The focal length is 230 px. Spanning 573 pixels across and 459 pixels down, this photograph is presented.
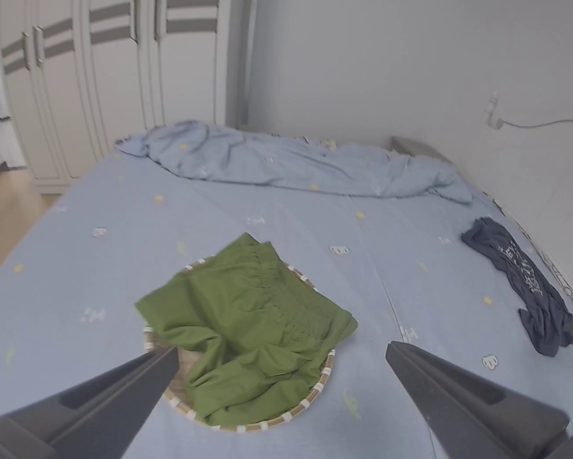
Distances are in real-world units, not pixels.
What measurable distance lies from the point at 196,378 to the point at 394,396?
1.031ft

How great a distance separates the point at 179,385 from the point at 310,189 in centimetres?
66.3

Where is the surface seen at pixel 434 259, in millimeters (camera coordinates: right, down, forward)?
(429, 85, 590)

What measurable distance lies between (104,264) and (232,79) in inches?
47.18

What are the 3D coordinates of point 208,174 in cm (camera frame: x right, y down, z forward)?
(-25.6, -18.3, 71.6)

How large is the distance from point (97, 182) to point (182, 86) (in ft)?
2.141

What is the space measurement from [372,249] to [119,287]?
59.9cm

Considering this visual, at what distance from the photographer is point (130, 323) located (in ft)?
1.087

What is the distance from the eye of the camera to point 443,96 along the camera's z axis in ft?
4.819

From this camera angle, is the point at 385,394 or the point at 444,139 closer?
the point at 385,394

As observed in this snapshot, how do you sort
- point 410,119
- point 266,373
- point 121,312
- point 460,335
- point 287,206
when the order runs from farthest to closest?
point 410,119, point 287,206, point 460,335, point 121,312, point 266,373

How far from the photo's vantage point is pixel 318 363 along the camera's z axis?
27.1 centimetres

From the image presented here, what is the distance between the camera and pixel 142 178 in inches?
27.28

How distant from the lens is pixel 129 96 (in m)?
0.951

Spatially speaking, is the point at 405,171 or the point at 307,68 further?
the point at 307,68

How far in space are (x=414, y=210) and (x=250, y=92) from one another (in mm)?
1334

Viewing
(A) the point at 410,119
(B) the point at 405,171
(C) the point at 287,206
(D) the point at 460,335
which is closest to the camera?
(D) the point at 460,335

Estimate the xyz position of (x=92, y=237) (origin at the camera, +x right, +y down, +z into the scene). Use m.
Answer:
(-0.482, 0.017, 0.459)

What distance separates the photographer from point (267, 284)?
350 mm

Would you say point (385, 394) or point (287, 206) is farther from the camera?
point (287, 206)

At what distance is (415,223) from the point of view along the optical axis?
723 millimetres

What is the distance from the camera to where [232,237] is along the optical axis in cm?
53.9

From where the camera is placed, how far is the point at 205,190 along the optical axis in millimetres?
681
